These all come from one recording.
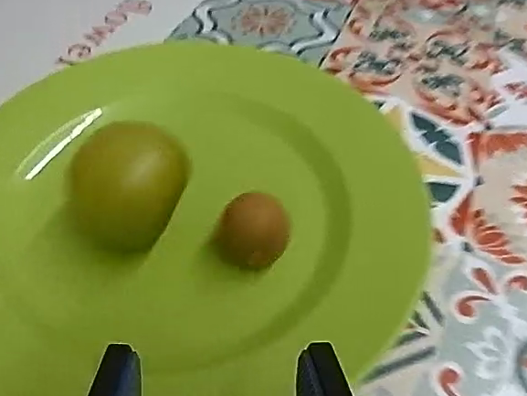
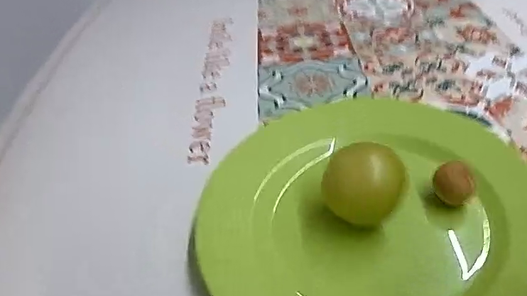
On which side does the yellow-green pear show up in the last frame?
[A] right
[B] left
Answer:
[A]
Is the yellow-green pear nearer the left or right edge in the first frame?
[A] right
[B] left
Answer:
[B]
